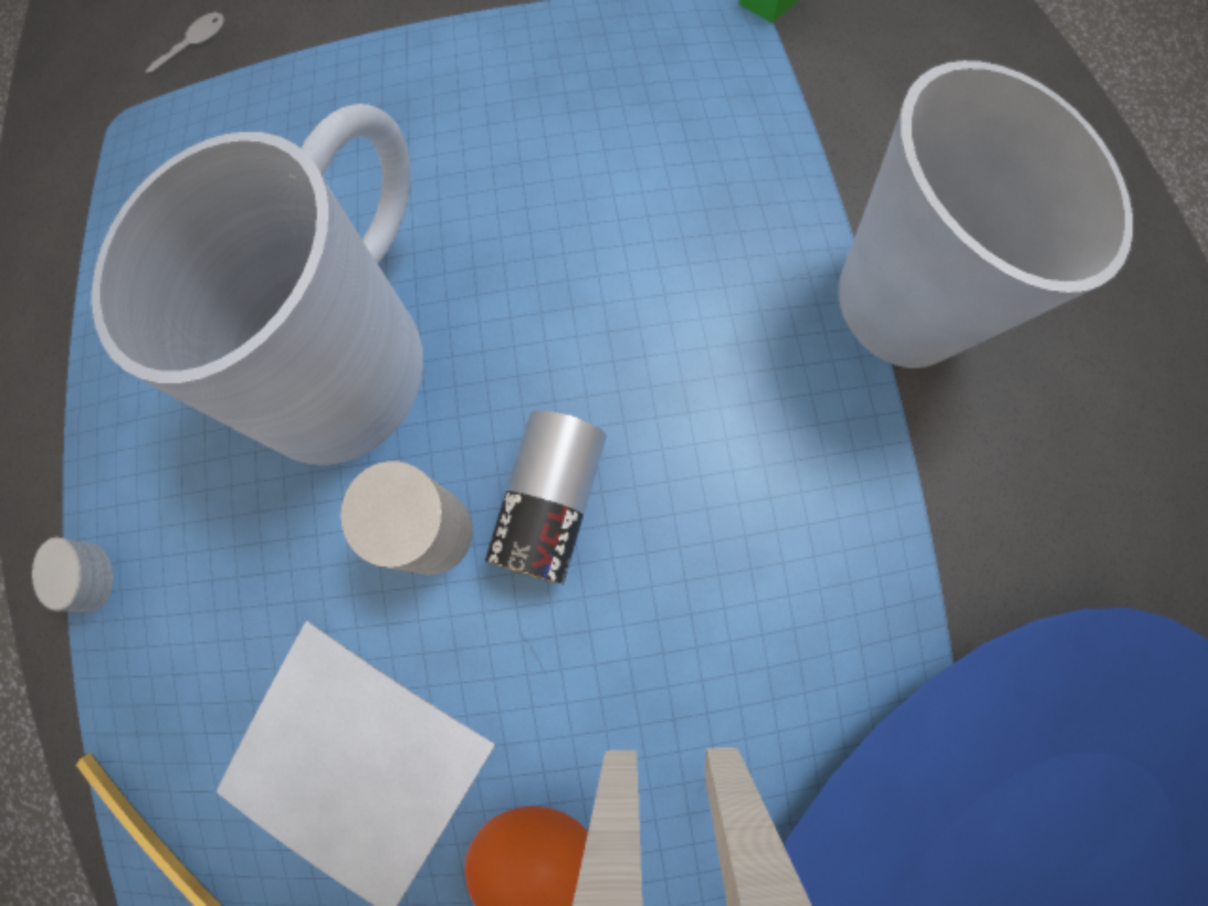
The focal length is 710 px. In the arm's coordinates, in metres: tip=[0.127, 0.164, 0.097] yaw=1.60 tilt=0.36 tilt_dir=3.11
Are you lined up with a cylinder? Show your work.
Cylinder: pixel (404, 520)
Going straight down, the gripper lands at: (645, 702)
Error right in the image ≈ -0.068 m
Error up in the image ≈ 0.055 m
Image right, in the arm's axes = (cos(yaw), sin(yaw)) = (cos(1.60), sin(1.60)) = (-0.029, 1.000)
Image up, in the arm's axes = (-sin(yaw), cos(yaw)) = (-1.000, -0.029)
Move = error right × image right + error up × image up = -0.068 × (-0.029, 1.000) + 0.055 × (-1.000, -0.029) = (-0.053, -0.070) m
New position = tip + move = (0.127, 0.164) + (-0.053, -0.070) = (0.074, 0.094) m
Length of the move = √((-0.053)² + (-0.070)²) = 0.088 m
Lined up (within 0.02 m)? 0.088 ≥ 0.02, so no
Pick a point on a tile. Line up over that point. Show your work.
Tile: pixel (352, 769)
Going straight down, the gripper lands at: (645, 702)
Error right in the image ≈ -0.100 m
Error up in the image ≈ -0.027 m
Image right, in the arm's axes = (cos(yaw), sin(yaw)) = (cos(1.60), sin(1.60)) = (-0.029, 1.000)
Image up, in the arm's axes = (-sin(yaw), cos(yaw)) = (-1.000, -0.029)
Move = error right × image right + error up × image up = -0.100 × (-0.029, 1.000) + (-0.027) × (-1.000, -0.029) = (0.030, -0.099) m
New position = tip + move = (0.127, 0.164) + (0.030, -0.099) = (0.157, 0.065) m
Length of the move = √(0.030² + (-0.099)²) = 0.103 m
Lined up already (within 0.02 m)? 0.103 ≥ 0.02, so no
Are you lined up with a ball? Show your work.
Ball: pixel (525, 859)
Going straight down, the gripper lands at: (645, 702)
Error right in the image ≈ -0.036 m
Error up in the image ≈ -0.042 m
Image right, in the arm's axes = (cos(yaw), sin(yaw)) = (cos(1.60), sin(1.60)) = (-0.029, 1.000)
Image up, in the arm's axes = (-sin(yaw), cos(yaw)) = (-1.000, -0.029)
Move = error right × image right + error up × image up = -0.036 × (-0.029, 1.000) + (-0.042) × (-1.000, -0.029) = (0.043, -0.035) m
New position = tip + move = (0.127, 0.164) + (0.043, -0.035) = (0.170, 0.129) m
Length of the move = √(0.043² + (-0.035)²) = 0.055 m
Lined up (within 0.02 m)? 0.055 ≥ 0.02, so no
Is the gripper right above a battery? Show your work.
Battery: pixel (546, 495)
Going straight down, the gripper lands at: (645, 702)
Error right in the image ≈ -0.031 m
Error up in the image ≈ 0.065 m
Image right, in the arm's axes = (cos(yaw), sin(yaw)) = (cos(1.60), sin(1.60)) = (-0.029, 1.000)
Image up, in the arm's axes = (-sin(yaw), cos(yaw)) = (-1.000, -0.029)
Move = error right × image right + error up × image up = -0.031 × (-0.029, 1.000) + 0.065 × (-1.000, -0.029) = (-0.064, -0.033) m
New position = tip + move = (0.127, 0.164) + (-0.064, -0.033) = (0.063, 0.131) m
Length of the move = √((-0.064)² + (-0.033)²) = 0.072 m
Lined up (within 0.02 m)? 0.072 ≥ 0.02, so no
